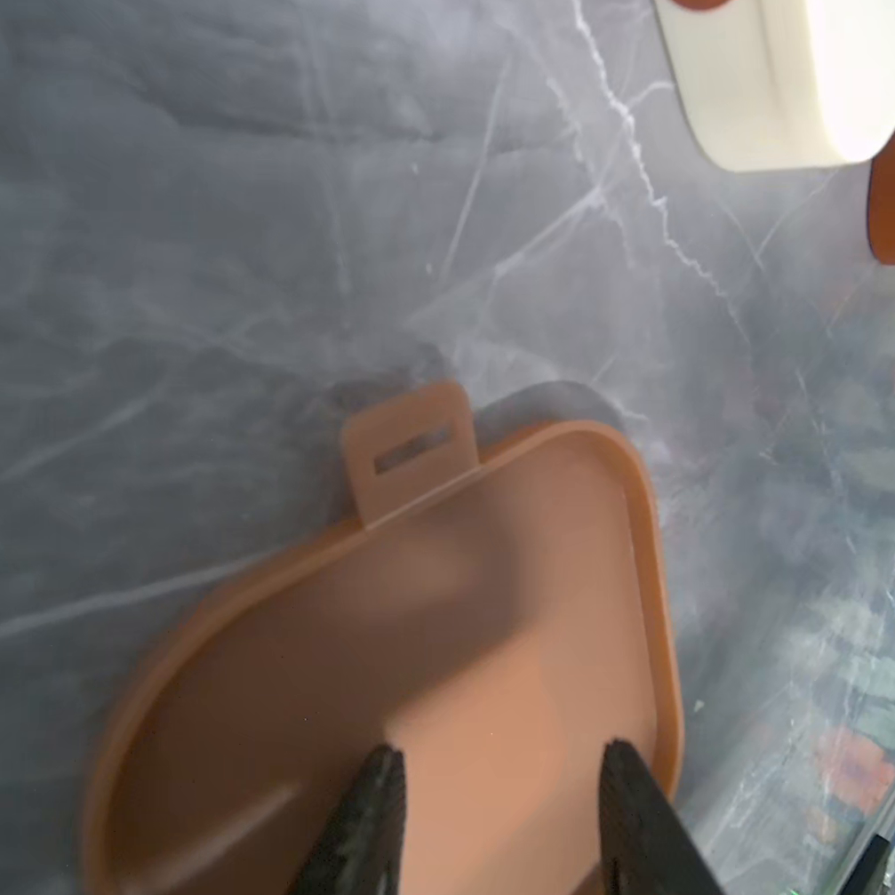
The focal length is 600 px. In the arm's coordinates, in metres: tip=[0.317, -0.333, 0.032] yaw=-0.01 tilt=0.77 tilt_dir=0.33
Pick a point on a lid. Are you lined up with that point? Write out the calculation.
Lid: at (459, 628)
Spot straight below the gripper: (448, 716)
Offset right in the image ≈ 0.003 m
Offset up in the image ≈ 0.015 m
Image right, in the arm's axes = (cos(yaw), sin(yaw)) = (cos(-0.01), sin(-0.01)) = (1.000, -0.010)
Image up, in the arm's axes = (-sin(yaw), cos(yaw)) = (0.010, 1.000)
Move = offset right × image right + offset up × image up = 0.003 × (1.000, -0.010) + 0.015 × (0.010, 1.000) = (0.003, 0.015) m
Target = tip + move = (0.317, -0.333) + (0.003, 0.015) = (0.320, -0.318) m
Distance to move = √(0.003² + 0.015²) = 0.015 m
Lined up (within 0.02 m)? 0.015 < 0.02, so yes
